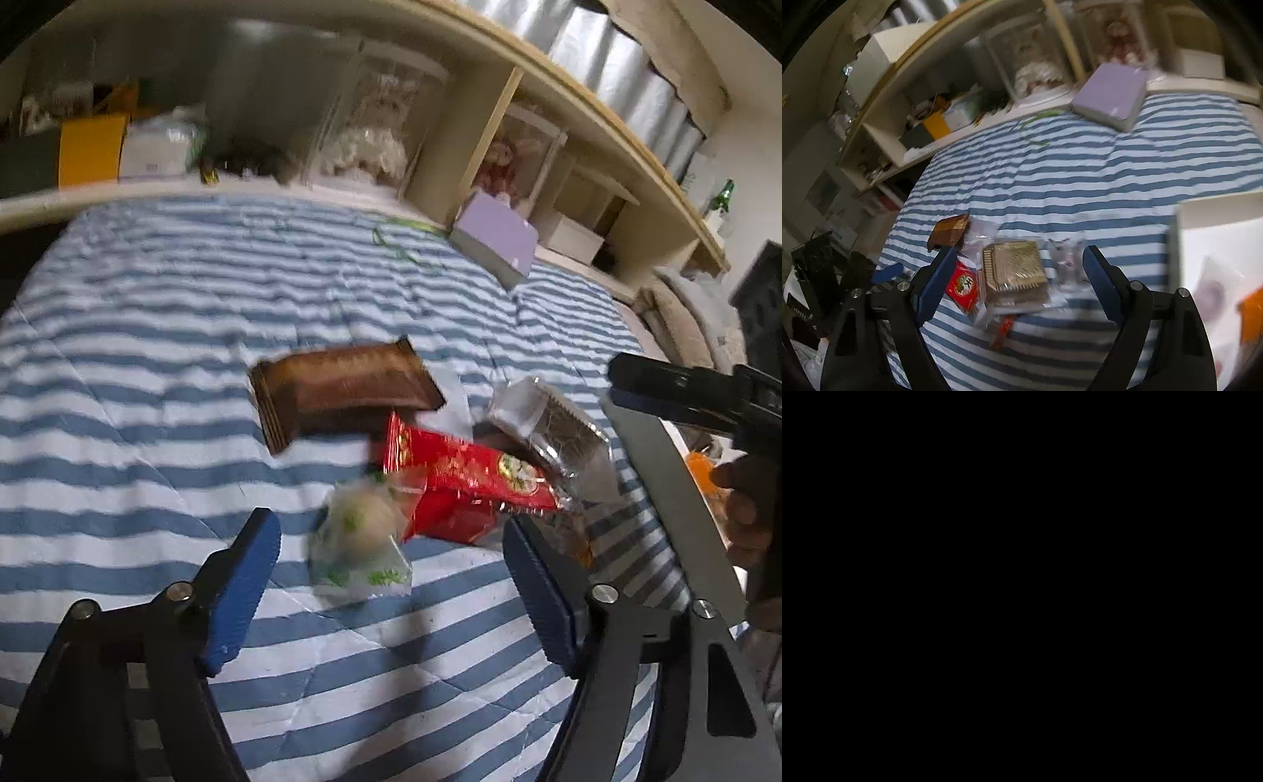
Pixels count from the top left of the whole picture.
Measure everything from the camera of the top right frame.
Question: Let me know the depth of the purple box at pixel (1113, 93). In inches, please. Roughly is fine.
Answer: 9 in

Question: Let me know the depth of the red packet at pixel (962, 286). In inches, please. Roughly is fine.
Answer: 7 in

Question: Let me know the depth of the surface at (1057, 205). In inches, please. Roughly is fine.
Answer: 8 in

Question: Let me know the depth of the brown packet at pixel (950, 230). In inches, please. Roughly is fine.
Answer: 9 in

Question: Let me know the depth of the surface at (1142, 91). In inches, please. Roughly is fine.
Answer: 8 in

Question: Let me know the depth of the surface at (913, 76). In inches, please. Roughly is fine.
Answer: 18 in

